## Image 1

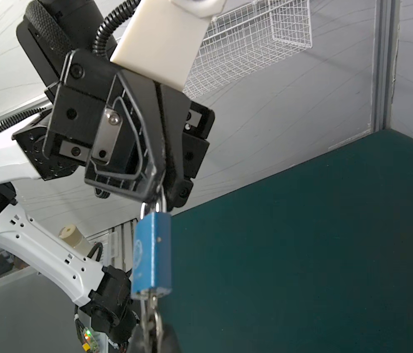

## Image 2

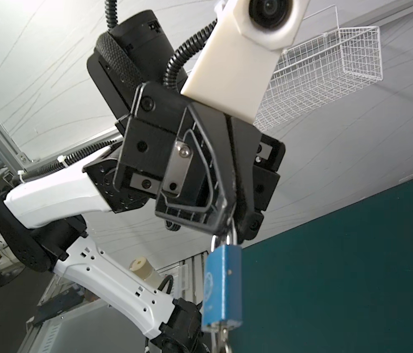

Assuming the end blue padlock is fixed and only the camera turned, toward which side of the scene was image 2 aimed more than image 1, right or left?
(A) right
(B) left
B
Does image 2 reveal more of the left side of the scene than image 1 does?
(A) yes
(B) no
A
